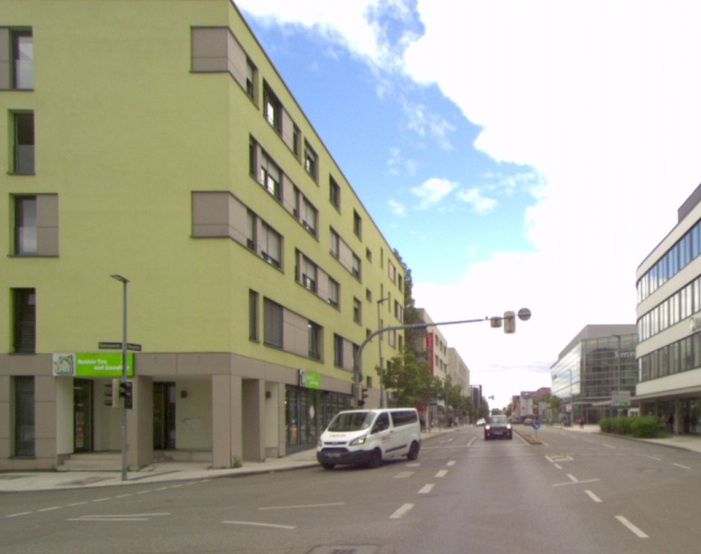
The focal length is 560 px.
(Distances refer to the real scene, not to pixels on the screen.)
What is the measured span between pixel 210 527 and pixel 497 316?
1650cm

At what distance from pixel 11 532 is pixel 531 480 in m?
10.1

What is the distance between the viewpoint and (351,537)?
7.66 metres

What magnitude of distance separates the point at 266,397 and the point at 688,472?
660 inches

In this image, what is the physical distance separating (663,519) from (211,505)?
9009 mm

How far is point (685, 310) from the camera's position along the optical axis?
36.5m

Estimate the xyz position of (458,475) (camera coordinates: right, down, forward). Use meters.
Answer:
(2.96, 5.45, 14.84)

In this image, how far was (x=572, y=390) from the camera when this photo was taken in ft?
233

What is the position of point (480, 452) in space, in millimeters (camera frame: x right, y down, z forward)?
(5501, 7291, 22554)

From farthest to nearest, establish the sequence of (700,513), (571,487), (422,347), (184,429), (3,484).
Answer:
(422,347), (184,429), (3,484), (571,487), (700,513)

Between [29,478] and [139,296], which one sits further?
[139,296]

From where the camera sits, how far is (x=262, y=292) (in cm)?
2353

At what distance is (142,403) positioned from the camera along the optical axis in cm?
2116

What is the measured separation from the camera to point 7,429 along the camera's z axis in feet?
71.4

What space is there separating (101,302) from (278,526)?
49.5 feet

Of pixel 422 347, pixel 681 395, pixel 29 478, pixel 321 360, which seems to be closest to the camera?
pixel 29 478

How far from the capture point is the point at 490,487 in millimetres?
11933

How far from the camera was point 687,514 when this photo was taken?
7.26 metres

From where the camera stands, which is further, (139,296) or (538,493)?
(139,296)

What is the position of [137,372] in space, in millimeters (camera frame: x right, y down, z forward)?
(-6958, 3423, 21130)

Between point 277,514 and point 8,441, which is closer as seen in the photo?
point 277,514

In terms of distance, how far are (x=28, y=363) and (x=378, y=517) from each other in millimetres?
17015

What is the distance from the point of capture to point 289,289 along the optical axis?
86.7ft
